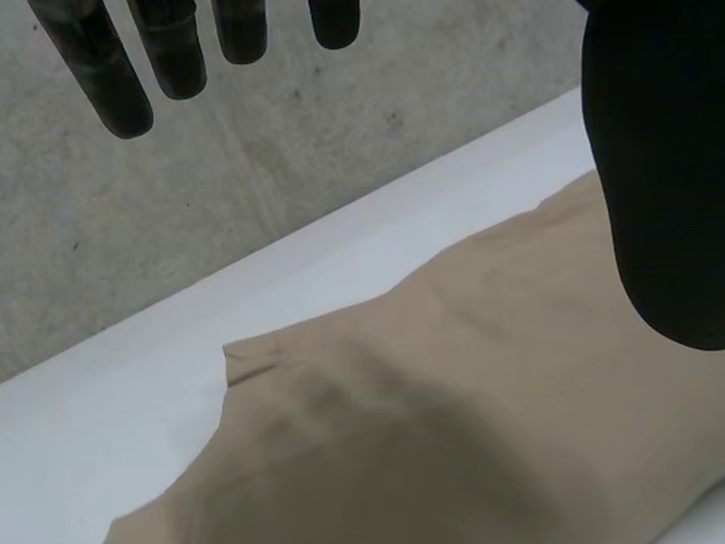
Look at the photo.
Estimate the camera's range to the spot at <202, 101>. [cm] That's 65.5 centimetres.
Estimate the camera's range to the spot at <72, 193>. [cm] That's 61.6 centimetres.
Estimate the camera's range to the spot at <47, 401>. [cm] That's 49.8 centimetres.
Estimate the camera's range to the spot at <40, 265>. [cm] That's 61.5 centimetres.
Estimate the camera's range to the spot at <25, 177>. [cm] That's 59.5 centimetres.
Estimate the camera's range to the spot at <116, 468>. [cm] That's 34.0 centimetres.
